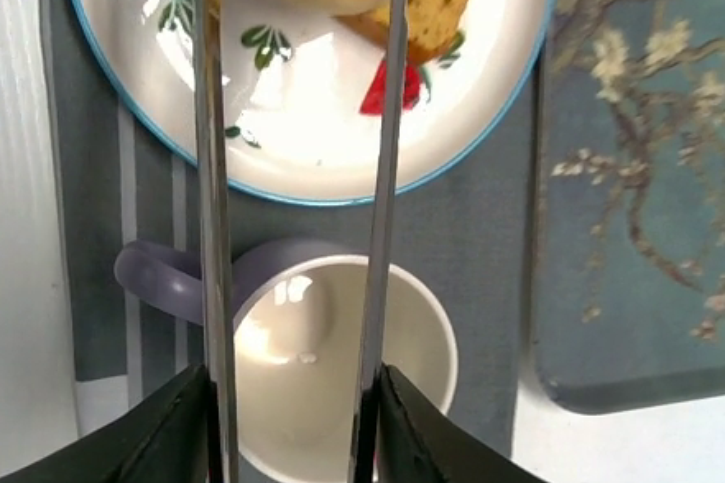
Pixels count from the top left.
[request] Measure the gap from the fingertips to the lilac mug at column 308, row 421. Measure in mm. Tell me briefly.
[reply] Around 108 millimetres, I'd say.
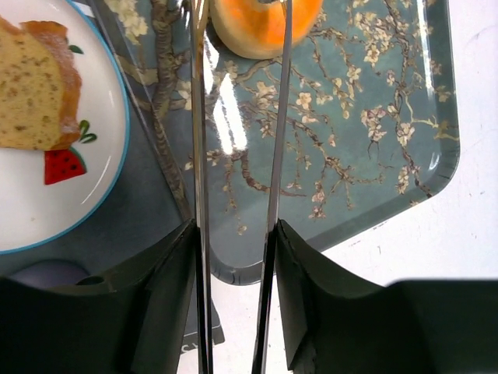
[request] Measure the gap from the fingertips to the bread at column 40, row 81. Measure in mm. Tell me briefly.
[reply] Around 165 millimetres, I'd say.
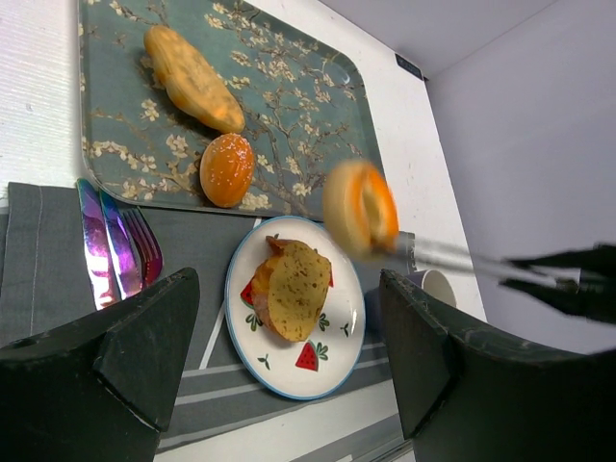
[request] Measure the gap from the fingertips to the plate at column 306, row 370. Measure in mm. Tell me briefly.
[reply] Around 302 millimetres, I'd say.
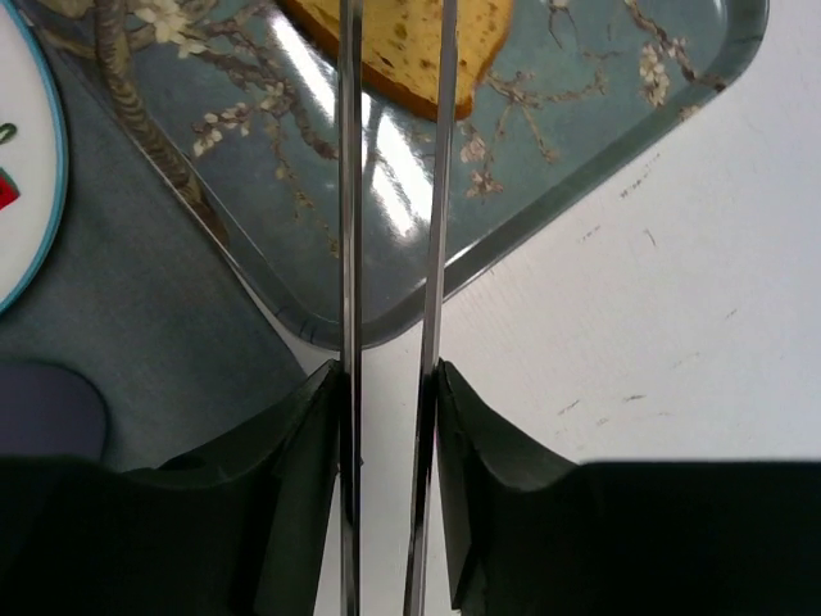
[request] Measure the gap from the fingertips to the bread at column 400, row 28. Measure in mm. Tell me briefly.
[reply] Around 161 millimetres, I'd say.
